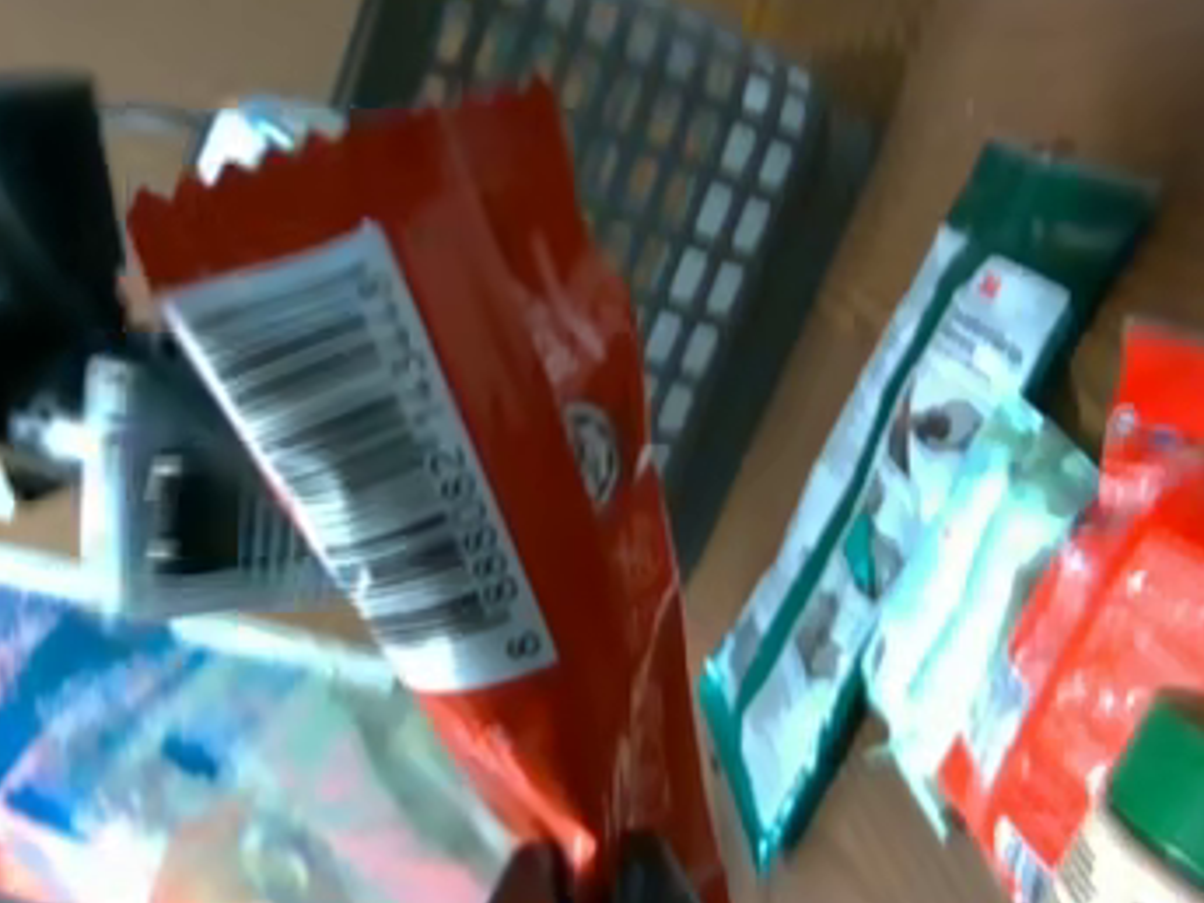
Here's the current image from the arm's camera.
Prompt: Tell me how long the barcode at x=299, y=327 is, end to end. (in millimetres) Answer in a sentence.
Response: The estimated length of the barcode at x=299, y=327 is 33 millimeters.

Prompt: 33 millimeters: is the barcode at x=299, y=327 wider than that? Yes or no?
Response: no

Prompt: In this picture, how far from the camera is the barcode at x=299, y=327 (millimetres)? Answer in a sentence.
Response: The distance from the camera to the barcode at x=299, y=327 is 78 millimeters.

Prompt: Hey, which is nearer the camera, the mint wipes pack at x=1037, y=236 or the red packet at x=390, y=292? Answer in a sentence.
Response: In the comparison between the mint wipes pack at x=1037, y=236 and the red packet at x=390, y=292, the closer to the camera is the red packet.

